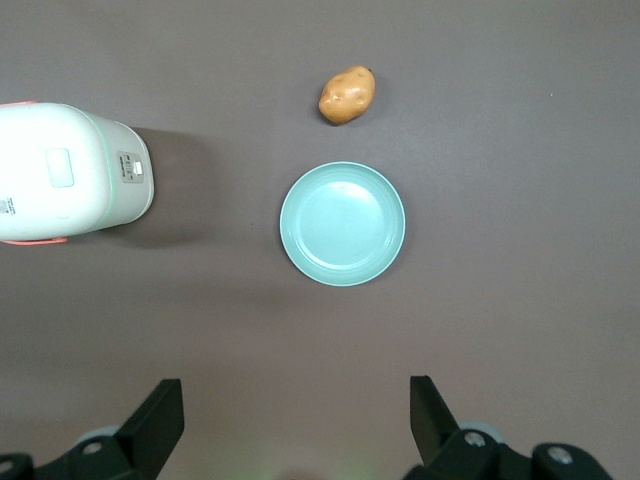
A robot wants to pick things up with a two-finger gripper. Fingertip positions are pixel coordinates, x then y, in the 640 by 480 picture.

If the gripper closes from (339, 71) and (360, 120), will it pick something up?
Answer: Yes

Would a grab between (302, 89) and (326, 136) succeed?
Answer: No

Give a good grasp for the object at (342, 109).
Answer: [[334, 71], [359, 123]]

